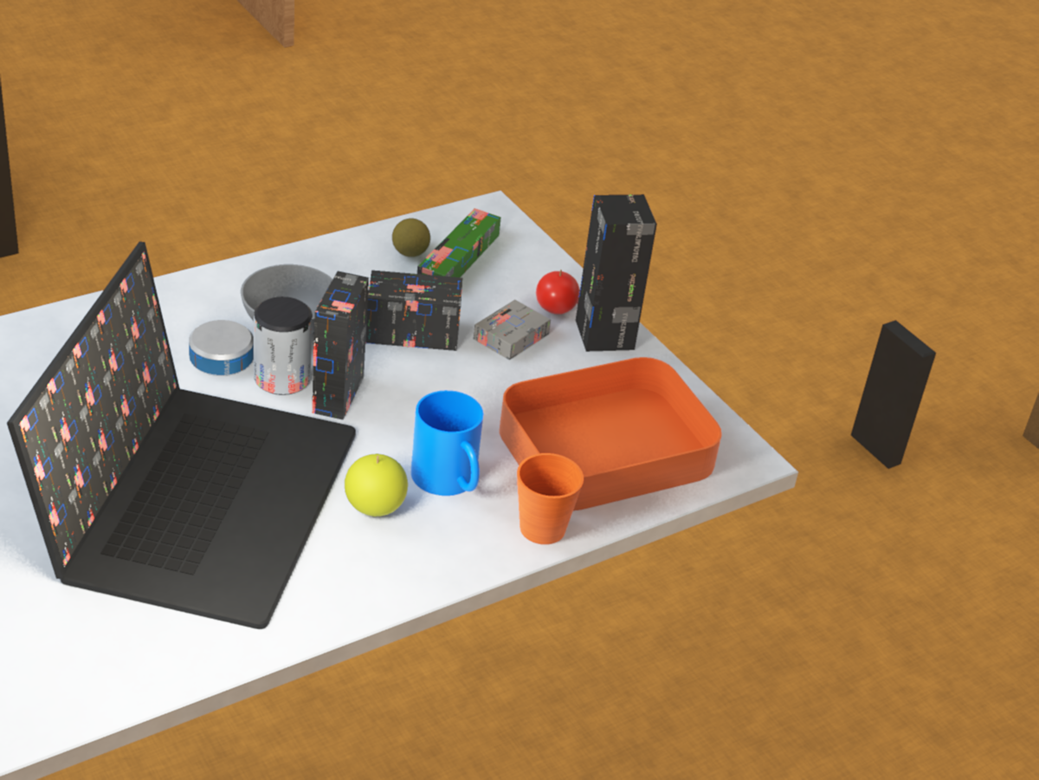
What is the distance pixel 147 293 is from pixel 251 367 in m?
0.222

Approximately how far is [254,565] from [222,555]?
40mm

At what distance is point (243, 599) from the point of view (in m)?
1.883

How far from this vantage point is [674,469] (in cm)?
209.9

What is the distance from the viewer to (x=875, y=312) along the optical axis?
405.3cm

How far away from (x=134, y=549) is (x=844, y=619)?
5.590ft

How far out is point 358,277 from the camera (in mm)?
2126

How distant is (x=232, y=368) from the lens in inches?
86.50

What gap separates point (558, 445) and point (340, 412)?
0.927 ft

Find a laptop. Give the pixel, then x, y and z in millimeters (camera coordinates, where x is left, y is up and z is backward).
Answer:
[166,469], at (427, -96, -2037)

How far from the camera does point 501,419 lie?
7.057ft

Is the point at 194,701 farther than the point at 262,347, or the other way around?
the point at 262,347

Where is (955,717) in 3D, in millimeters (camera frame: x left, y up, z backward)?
(-794, -595, -3064)

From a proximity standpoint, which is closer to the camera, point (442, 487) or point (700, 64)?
point (442, 487)

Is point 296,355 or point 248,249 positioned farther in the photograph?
point 248,249

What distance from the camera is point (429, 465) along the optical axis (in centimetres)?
204.2

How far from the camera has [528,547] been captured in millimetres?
2011

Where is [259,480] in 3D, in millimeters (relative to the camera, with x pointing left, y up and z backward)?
(315, -110, -2038)
